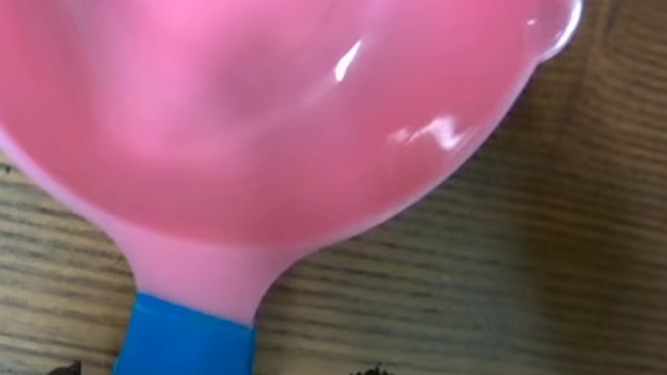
**Question:** I'd like the distance from the camera to point (254, 109).
**Answer:** It's roughly 98 mm from the lens.

**Question:** the depth at point (83, 43)?
**Answer:** The depth is 87 mm.

**Question:** Is it point (234, 307) or point (410, 370) that's farther from the camera?
**Answer:** Probably point (410, 370).

